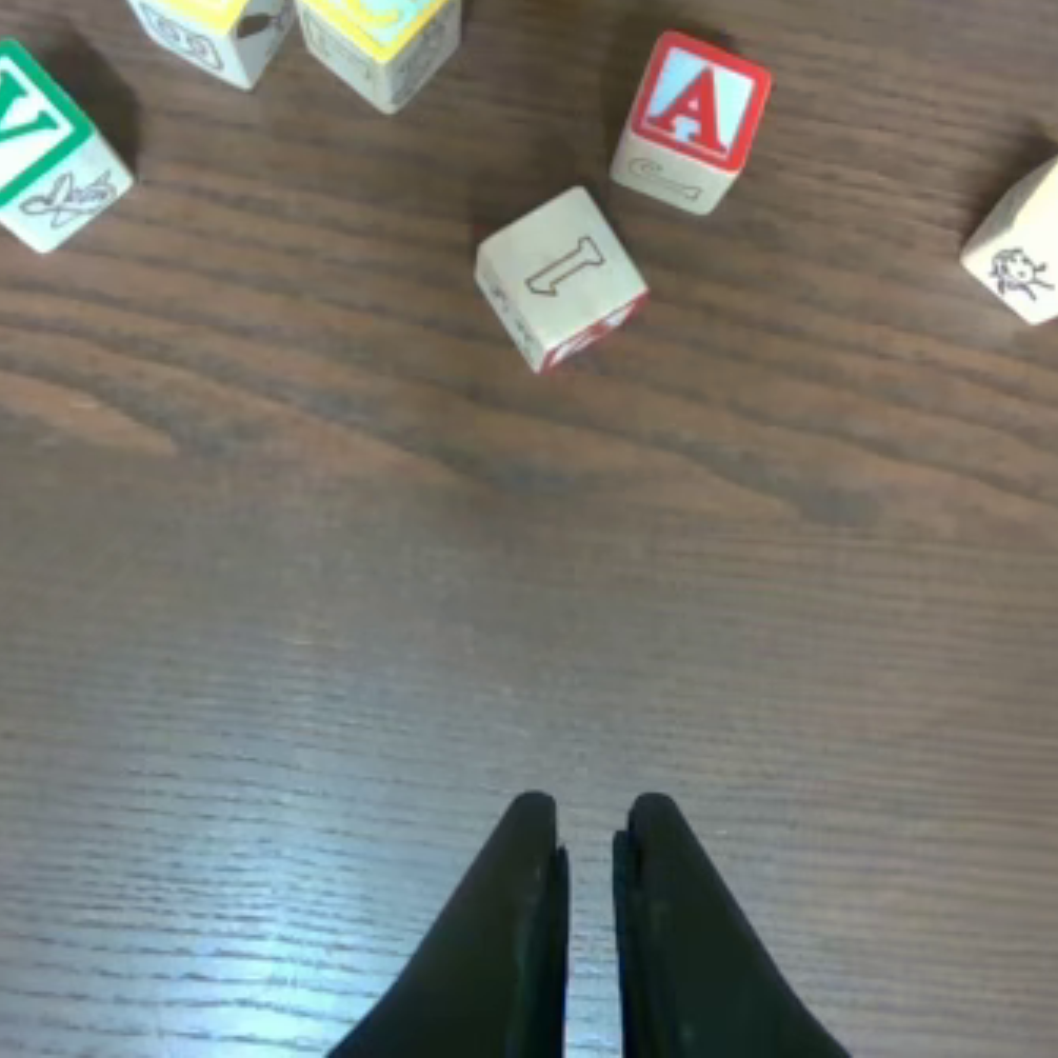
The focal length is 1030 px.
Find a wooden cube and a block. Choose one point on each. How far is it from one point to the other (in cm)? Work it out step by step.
Wooden cube: pixel (705, 93), depth ≈ 24.7 cm
Block: pixel (1, 127), depth ≈ 22.6 cm
Difference in the image plane ≈ 15.9 cm
Depth difference = 24.7 - 22.6 = 2.1 cm
Total distance = sqrt(difference in the image plane^2 + depth difference^2) = sqrt(15.9^2 + 2.1^2) = 16.0 cm
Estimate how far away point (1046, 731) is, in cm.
27.9
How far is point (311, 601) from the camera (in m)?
0.256
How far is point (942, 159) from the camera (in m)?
0.287
